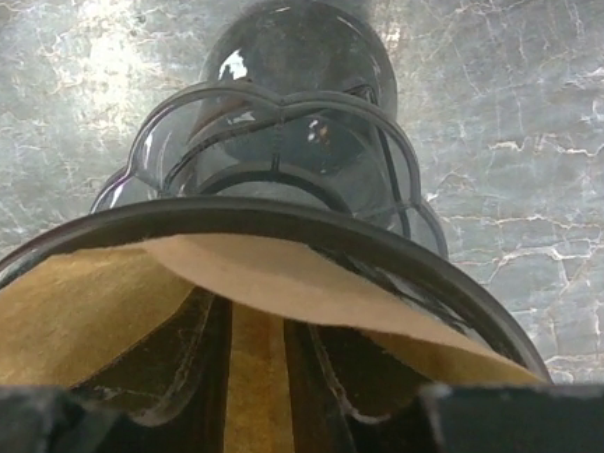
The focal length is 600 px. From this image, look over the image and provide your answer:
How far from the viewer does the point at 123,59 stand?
275 mm

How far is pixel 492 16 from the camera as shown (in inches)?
10.31

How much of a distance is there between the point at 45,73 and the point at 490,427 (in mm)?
291

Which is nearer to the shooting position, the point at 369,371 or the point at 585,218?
the point at 369,371

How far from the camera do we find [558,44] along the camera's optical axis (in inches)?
10.52

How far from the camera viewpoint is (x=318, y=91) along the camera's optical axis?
249mm

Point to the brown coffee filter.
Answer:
(81, 318)

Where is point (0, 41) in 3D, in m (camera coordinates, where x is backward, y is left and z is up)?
(-0.272, 0.142, 0.087)

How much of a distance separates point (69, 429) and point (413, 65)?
261 millimetres

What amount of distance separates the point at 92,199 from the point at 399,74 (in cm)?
16.8

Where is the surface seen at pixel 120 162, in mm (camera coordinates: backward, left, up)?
(-301, 92, 32)

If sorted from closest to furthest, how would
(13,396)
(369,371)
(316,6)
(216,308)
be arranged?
(13,396) → (369,371) → (216,308) → (316,6)

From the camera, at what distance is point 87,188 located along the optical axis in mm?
309

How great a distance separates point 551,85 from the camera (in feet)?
0.907

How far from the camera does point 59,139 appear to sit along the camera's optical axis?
0.296 m

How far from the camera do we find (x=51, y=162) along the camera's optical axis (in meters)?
0.302

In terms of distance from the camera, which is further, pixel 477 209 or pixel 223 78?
pixel 477 209

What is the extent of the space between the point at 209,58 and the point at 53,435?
25.8 centimetres
